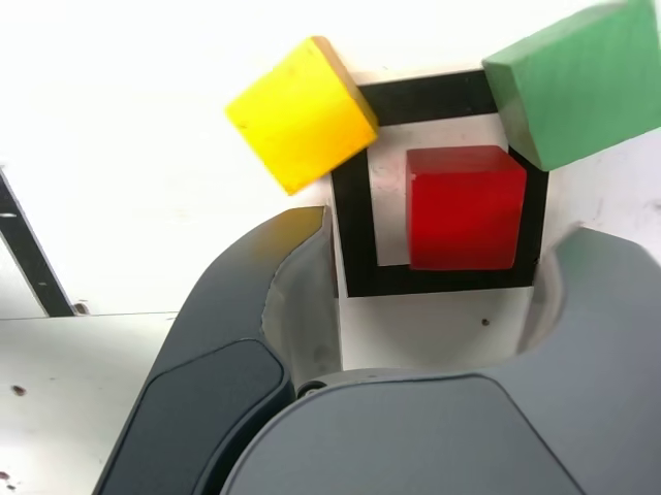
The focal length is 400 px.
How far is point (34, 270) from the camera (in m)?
0.234
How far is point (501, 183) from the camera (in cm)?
14.3
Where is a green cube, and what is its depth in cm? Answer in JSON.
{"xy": [576, 87], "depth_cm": 12.6}
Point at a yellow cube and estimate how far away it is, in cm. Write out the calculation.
Position in the image: (304, 118)
Endpoints: (271, 71), (342, 162)
Apparent size = sqrt((342 - 271)**2 + (162 - 71)**2) = 115 px
Real size ~ 3.9 cm
Distance = focal length * real size / apparent size = 400 * 3.9 / 115 = 13.6 cm
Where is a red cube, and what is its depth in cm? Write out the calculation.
Position in the image: (465, 191)
Endpoints: (407, 207), (522, 207)
Apparent size = 522 - 407 = 115 px
Real size ~ 4.1 cm
Distance = focal length * real size / apparent size = 400 * 4.1 / 115 = 14.3 cm
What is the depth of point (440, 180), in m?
0.145
